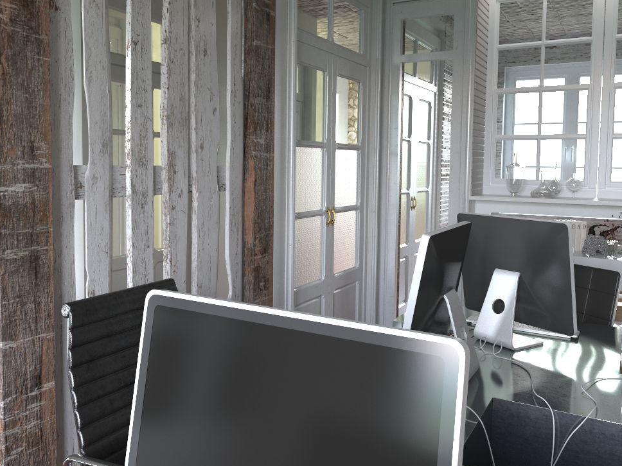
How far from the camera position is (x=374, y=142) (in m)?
3.98

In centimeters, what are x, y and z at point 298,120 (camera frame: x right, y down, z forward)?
(-7, -63, 317)

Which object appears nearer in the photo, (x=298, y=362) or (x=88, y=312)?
(x=298, y=362)

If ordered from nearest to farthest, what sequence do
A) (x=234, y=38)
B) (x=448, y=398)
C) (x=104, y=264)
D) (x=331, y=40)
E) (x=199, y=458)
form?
1. (x=448, y=398)
2. (x=199, y=458)
3. (x=104, y=264)
4. (x=234, y=38)
5. (x=331, y=40)

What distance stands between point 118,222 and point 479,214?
3.72m

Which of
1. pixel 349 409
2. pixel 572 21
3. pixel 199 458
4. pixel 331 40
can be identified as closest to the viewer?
pixel 349 409

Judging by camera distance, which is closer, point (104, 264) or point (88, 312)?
point (88, 312)

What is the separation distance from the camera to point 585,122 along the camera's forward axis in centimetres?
377

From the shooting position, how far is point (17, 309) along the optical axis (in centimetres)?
172

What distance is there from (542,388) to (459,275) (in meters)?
0.42

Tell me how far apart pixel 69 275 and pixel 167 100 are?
0.79 meters

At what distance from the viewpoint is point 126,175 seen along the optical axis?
2.12 metres

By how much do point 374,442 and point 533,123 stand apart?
3703 millimetres

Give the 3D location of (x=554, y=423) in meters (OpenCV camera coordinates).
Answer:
(0.68, 0.53, 1.63)

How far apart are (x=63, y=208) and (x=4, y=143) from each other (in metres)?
0.31

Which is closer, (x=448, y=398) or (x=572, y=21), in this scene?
(x=448, y=398)

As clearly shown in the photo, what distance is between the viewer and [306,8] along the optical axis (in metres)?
3.16

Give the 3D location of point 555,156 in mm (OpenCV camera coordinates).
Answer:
(1667, -525, 3878)

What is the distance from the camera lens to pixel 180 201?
2360mm

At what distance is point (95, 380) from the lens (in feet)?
5.22

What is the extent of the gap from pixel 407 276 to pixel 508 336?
9.15 feet

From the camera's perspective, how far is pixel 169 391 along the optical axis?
0.83 m

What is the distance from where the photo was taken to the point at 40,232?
1.76 meters
